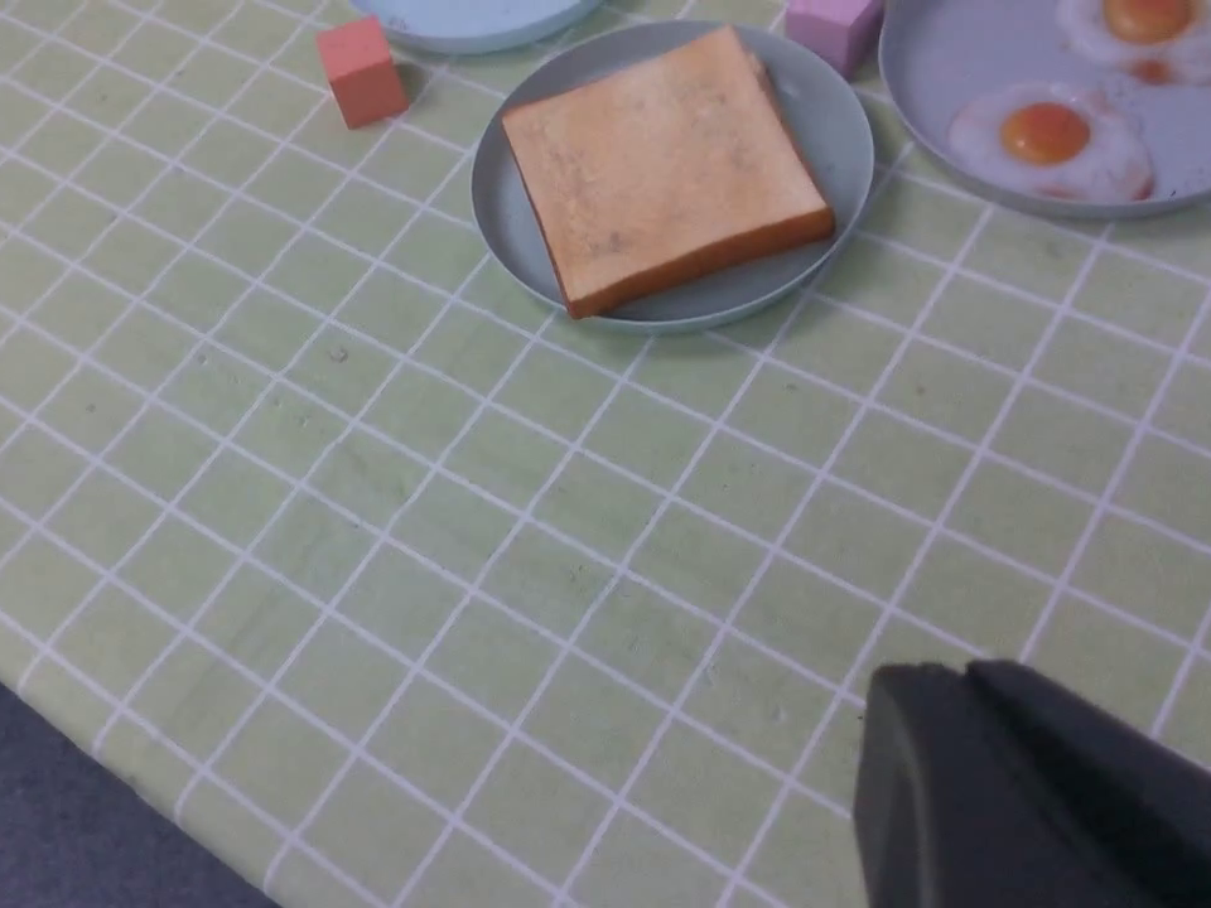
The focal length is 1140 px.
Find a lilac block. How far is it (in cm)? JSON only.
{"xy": [848, 39], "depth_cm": 55.5}
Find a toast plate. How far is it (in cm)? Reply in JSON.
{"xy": [825, 115], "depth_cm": 55.6}
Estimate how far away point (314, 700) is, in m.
0.464
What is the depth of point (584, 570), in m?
0.472
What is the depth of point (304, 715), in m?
0.462
